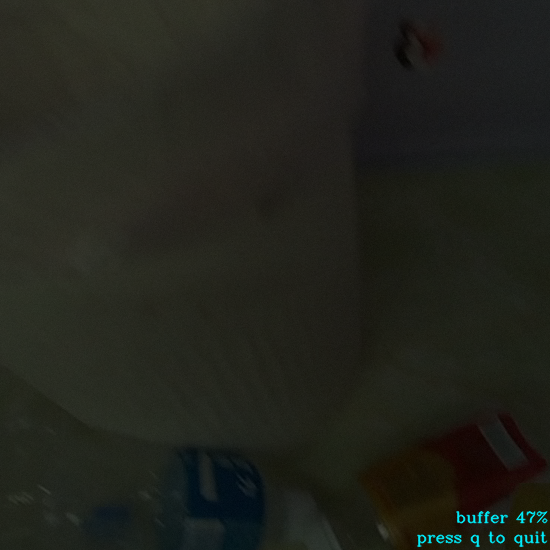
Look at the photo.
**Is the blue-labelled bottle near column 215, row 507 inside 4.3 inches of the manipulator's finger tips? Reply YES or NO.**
NO

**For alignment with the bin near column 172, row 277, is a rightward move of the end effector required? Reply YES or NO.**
NO

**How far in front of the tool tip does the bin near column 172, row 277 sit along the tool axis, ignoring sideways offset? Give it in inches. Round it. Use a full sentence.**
The bin near column 172, row 277 lies ahead of the gripper tips, along the gripper axis, by 5 inches.

